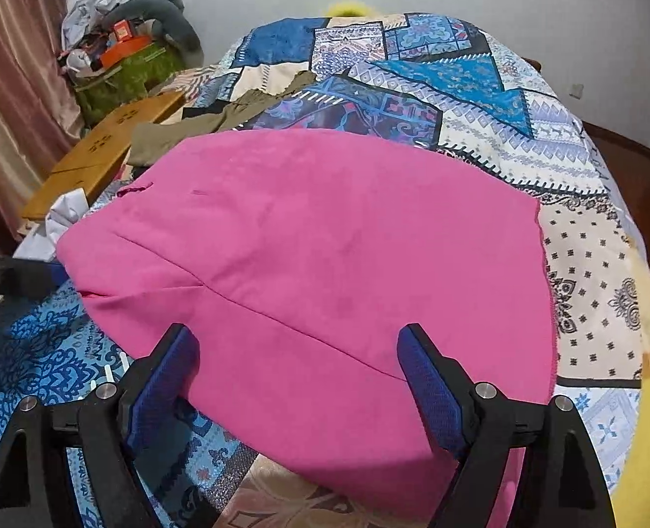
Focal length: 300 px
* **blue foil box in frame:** False
* **the wooden lap table camera depth:** 0.580 m
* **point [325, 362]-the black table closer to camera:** No black table in view
